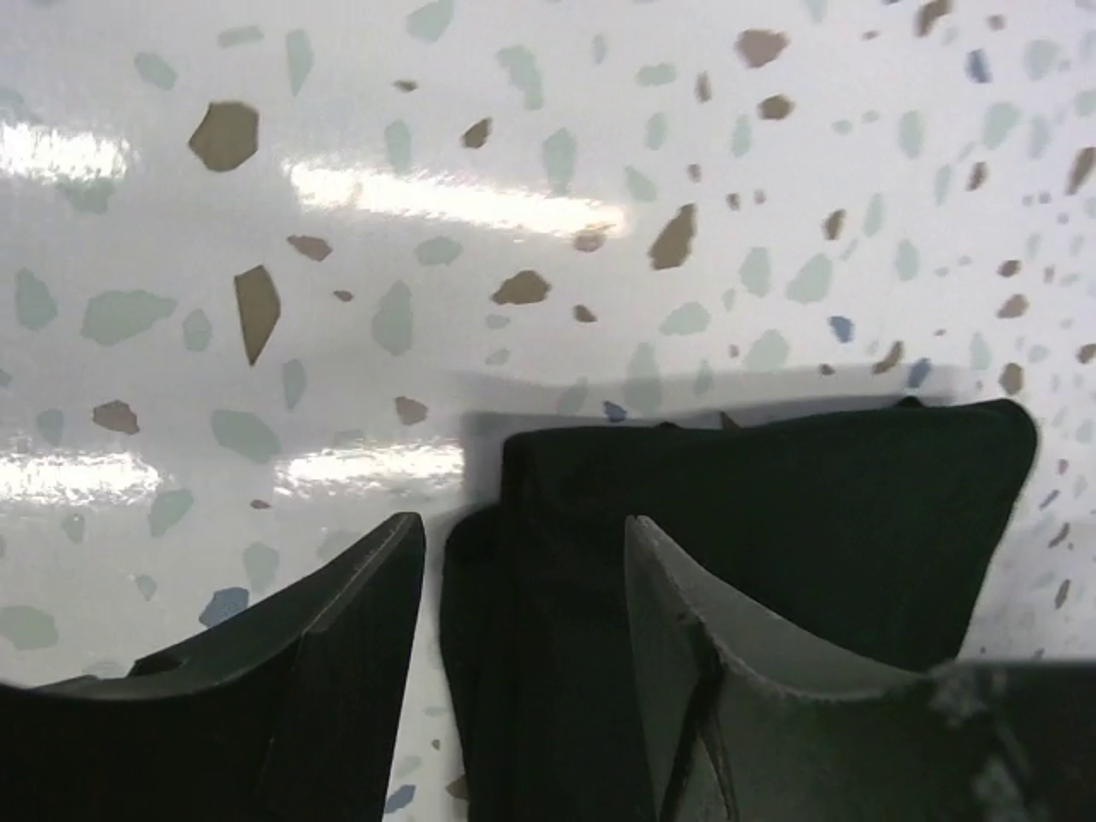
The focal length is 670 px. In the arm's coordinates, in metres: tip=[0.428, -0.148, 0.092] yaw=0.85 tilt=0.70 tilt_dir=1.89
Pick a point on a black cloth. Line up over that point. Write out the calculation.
Black cloth: at (858, 521)
Spot straight below the gripper: (439, 438)
Gap right in the picture ≈ 0.177 m
Gap up in the picture ≈ -0.053 m
Picture right, in the arm's axes = (cos(yaw), sin(yaw)) = (cos(0.85), sin(0.85)) = (0.660, 0.751)
Picture up, in the arm's axes = (-sin(yaw), cos(yaw)) = (-0.751, 0.660)
Move = gap right × picture right + gap up × picture up = 0.177 × (0.660, 0.751) + (-0.053) × (-0.751, 0.660) = (0.157, 0.098) m
Target = tip + move = (0.428, -0.148) + (0.157, 0.098) = (0.585, -0.050) m
Length of the move = √(0.157² + 0.098²) = 0.185 m
Lined up to begin with (within 0.02 m)? 0.185 ≥ 0.02, so no
